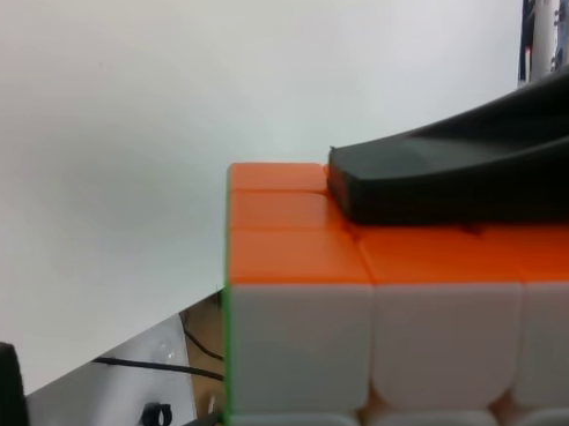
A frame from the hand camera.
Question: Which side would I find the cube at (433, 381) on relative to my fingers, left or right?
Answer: right

